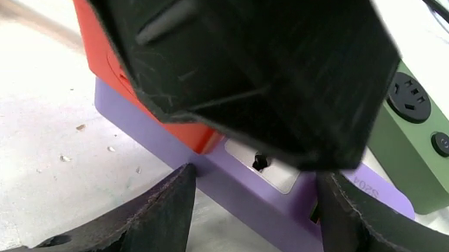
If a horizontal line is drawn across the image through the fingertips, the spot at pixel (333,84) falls above it.
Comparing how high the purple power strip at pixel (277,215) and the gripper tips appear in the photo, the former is lower.
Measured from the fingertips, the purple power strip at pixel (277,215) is 2.2 centimeters away.
